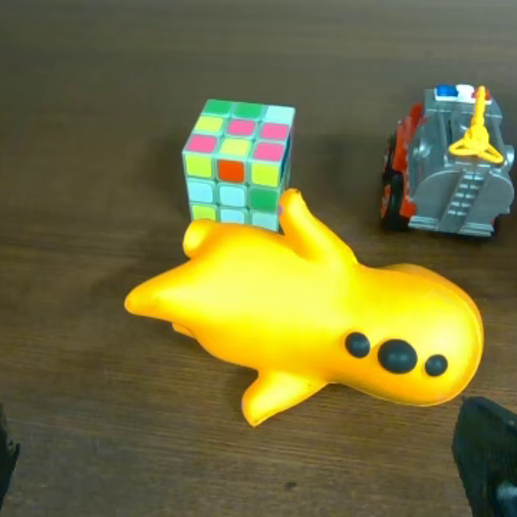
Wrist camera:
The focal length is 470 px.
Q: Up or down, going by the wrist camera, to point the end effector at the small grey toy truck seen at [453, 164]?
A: Up.
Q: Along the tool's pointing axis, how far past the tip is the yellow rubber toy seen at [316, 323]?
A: 8.5 cm.
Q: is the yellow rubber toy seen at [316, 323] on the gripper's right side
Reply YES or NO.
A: YES.
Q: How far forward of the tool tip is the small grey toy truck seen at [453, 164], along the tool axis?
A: 15.1 cm.
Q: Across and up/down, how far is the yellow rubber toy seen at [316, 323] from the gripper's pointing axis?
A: Right: 3.2 cm, down: 3.3 cm.
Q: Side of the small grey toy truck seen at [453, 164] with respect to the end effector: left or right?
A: Right.
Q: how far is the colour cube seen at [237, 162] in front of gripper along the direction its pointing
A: 17.9 cm.
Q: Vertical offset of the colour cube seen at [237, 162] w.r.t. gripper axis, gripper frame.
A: Up: 0.8 cm.
